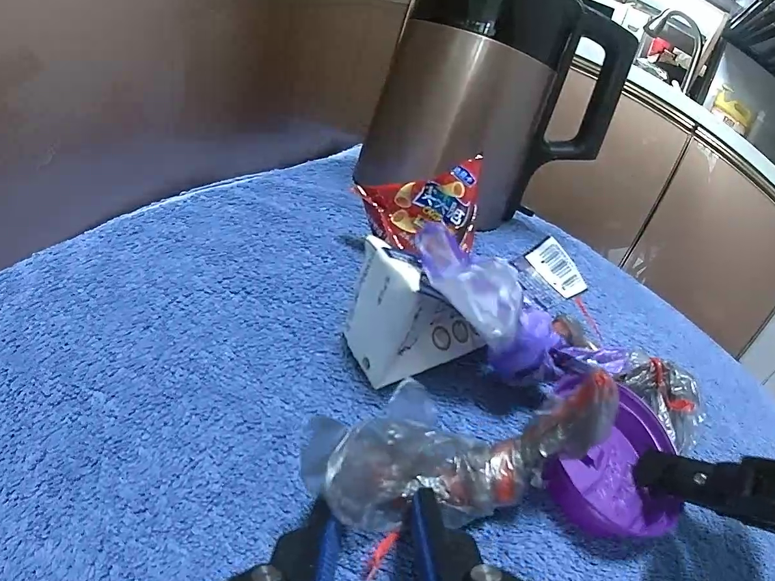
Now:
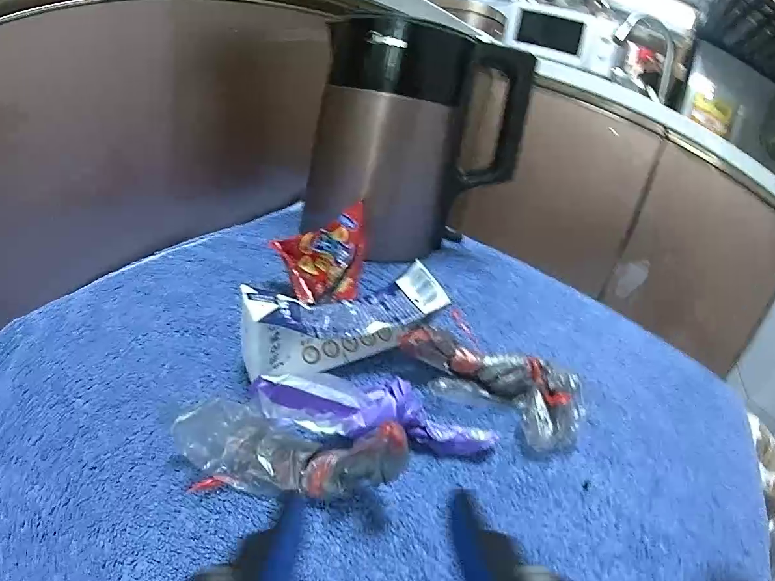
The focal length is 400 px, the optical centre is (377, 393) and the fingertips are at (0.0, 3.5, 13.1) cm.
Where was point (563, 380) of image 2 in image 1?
[684, 386]
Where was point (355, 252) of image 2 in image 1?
[471, 212]
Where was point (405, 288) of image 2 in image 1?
[537, 266]
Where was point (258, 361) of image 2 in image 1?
[389, 344]
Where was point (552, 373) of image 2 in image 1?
[674, 376]
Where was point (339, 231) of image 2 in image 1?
[455, 186]
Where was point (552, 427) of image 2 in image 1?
[674, 435]
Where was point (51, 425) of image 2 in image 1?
[58, 436]
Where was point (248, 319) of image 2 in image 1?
[397, 285]
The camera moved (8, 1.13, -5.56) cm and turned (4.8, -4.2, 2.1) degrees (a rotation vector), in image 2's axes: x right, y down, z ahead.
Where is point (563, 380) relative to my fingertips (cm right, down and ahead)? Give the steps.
Same point in image 1: (684, 386)
Lens distortion: too large to triangulate
Depth ≈ 22.5 cm
Right of the camera ≈ 11.3 cm
Down from the camera ≈ -0.8 cm
From the fingertips = (right, down, depth) − fingertips = (11.3, -0.8, 22.5) − (0.0, 3.5, 13.1) = (11.3, -4.3, 9.4) cm
Between the fingers? no
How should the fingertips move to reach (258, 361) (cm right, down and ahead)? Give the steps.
Same point in image 1: (389, 344)
Lens distortion: small
With the camera's turn undone = (389, 344) rotated by (-4.8, 4.2, -2.1) degrees = (417, 377)
Shift in x = 417 − 258 = 159 px
Pixels from centre = 417 − 377 = 40 px
Depth = (focal length × move right − pixels from centre × move ahead) ÷ shift = (400 × 8 − 40 × (-5.56)) ÷ 159 = (3200 − (-222.4)) ÷ 159 = 3422.4 ÷ 159 = 21.5 cm
Right of the camera ≈ -6.6 cm
Down from the camera ≈ -1.8 cm
From the fingertips = (right, down, depth) − fingertips = (-6.6, -1.8, 21.5) − (0.0, 3.5, 13.1) = (-6.6, -5.3, 8.4) cm
Between the fingers? no
